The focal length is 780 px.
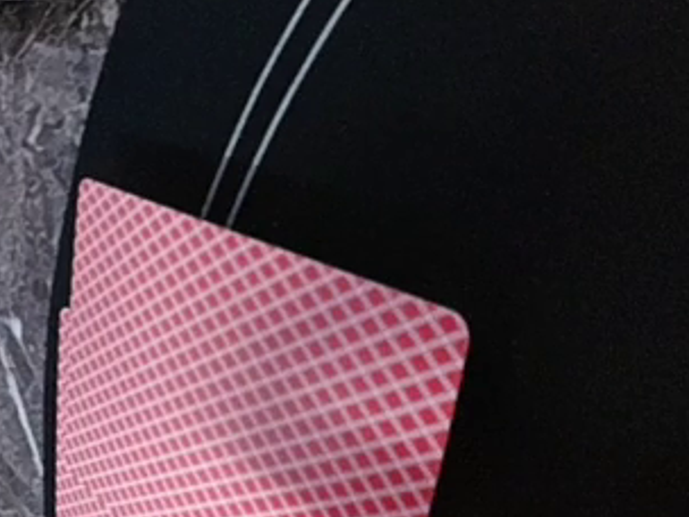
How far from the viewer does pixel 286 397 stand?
107 millimetres

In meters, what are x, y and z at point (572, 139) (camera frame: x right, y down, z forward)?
(0.027, -0.014, 0.088)

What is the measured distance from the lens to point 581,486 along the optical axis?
0.09 m

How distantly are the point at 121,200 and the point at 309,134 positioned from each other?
0.128ft

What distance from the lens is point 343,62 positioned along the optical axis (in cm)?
11.0

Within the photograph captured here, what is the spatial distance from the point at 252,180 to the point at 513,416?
0.187ft

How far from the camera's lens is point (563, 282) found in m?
0.09

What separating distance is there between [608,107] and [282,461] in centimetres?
6.5

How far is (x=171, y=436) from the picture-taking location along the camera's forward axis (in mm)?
127

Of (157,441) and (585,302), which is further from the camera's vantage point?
(157,441)

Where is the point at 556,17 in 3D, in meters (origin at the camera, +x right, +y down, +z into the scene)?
(0.026, -0.028, 0.087)

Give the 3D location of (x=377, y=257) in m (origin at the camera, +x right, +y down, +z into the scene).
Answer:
(0.005, 0.000, 0.109)

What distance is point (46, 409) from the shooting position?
0.595 feet

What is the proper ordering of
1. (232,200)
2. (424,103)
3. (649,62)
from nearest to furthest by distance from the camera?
(649,62), (424,103), (232,200)

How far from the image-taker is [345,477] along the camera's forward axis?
0.10 metres

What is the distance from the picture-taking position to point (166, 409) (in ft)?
0.42

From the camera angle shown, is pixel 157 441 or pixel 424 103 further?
pixel 157 441

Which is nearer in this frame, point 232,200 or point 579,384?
point 579,384

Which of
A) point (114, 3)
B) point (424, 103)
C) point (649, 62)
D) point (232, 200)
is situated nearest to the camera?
point (649, 62)

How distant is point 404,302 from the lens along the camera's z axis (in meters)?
0.09

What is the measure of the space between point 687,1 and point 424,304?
0.05m

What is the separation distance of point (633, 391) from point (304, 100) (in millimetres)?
63

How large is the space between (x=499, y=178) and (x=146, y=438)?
78 mm
